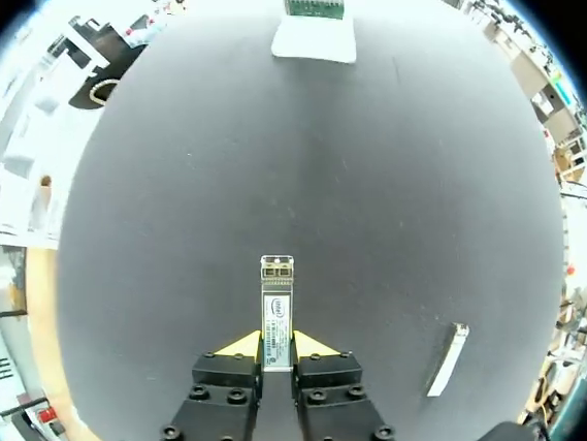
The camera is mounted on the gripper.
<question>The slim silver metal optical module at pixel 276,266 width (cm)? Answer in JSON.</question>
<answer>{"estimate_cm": 1.4}</answer>
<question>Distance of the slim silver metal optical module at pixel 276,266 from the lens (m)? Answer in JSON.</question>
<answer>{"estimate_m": 0.098}</answer>
